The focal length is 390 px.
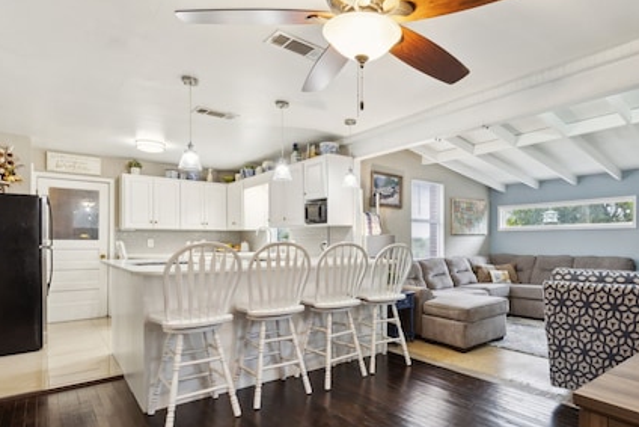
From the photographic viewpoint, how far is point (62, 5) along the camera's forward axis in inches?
100

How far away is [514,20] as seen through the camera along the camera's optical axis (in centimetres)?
234

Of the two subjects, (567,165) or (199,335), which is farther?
(567,165)

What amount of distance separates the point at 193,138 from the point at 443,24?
3658mm

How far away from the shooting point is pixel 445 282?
5.64 metres

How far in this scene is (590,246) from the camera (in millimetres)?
5917

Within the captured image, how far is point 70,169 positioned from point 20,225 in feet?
6.57

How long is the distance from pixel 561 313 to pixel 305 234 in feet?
12.2

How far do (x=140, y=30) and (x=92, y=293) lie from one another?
15.4 ft

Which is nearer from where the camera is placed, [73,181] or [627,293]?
[627,293]

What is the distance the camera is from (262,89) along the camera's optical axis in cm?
367

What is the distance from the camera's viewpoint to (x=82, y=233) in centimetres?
623

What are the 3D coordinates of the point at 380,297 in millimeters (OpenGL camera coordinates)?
(553, -746, -3348)

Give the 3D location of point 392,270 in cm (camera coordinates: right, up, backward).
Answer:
(71, -55, -359)

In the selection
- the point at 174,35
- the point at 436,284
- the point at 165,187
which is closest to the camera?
the point at 174,35

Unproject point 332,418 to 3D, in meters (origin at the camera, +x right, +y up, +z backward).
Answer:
(0.10, -1.32, -2.45)

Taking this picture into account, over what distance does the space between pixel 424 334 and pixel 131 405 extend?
2855mm

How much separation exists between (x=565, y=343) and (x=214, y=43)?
3.24m

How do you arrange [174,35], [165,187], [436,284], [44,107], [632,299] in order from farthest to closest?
[165,187], [436,284], [44,107], [174,35], [632,299]

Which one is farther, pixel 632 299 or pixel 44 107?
pixel 44 107

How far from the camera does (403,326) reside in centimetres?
435

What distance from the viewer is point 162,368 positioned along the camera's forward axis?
2782 mm

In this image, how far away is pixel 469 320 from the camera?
3.84 m
